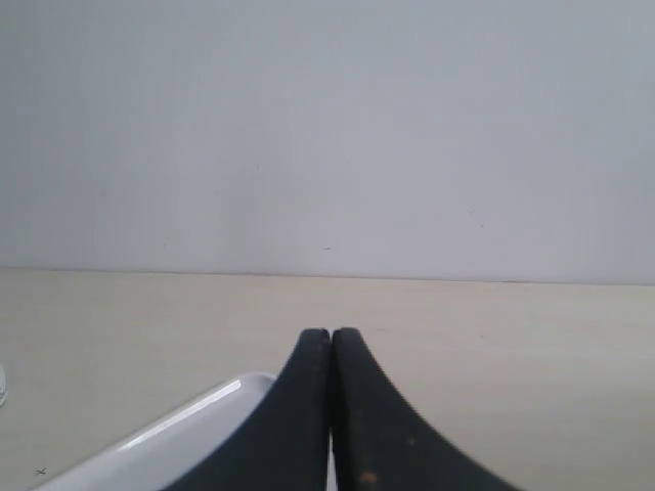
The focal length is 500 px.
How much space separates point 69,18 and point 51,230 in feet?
1.009

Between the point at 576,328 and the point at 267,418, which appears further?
the point at 576,328

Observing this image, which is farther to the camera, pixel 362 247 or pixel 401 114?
pixel 362 247

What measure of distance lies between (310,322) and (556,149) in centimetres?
36.5

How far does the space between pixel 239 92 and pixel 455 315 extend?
387mm

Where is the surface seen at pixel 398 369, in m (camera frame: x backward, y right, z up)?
(-0.513, 0.073, -0.145)

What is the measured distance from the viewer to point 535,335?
1.867 ft

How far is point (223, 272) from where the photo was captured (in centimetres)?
75.0

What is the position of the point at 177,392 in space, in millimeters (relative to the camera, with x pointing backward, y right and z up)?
(-489, -143, -159)

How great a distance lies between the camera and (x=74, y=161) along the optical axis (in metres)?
0.713

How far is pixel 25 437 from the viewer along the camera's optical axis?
17.24 inches

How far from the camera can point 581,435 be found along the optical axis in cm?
42.4

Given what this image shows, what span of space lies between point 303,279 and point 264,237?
0.268 ft

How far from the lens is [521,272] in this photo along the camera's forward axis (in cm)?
68.8

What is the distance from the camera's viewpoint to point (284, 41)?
61.3cm

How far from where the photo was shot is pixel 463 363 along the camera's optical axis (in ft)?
1.707
